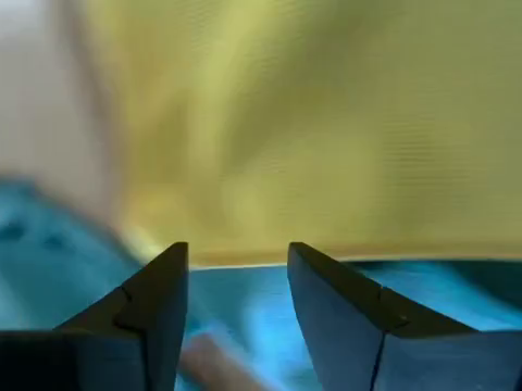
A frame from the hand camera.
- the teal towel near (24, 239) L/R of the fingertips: Left.
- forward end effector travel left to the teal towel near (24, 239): 0.11 m.
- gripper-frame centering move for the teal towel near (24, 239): Left by 0.13 m, down by 0.05 m.
